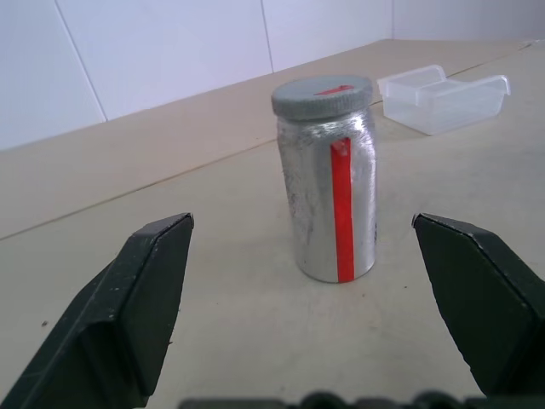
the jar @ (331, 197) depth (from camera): 0.16 m.
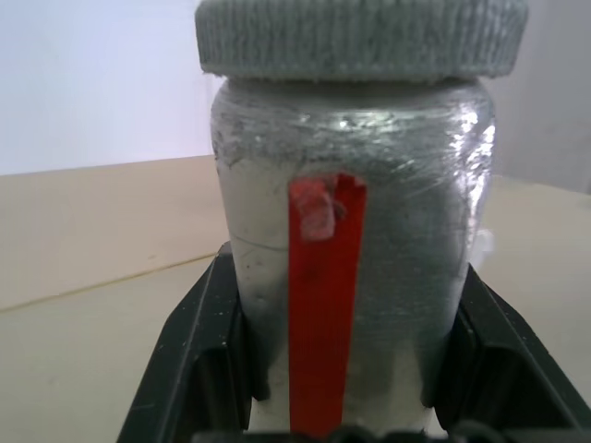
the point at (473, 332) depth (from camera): 0.06 m.
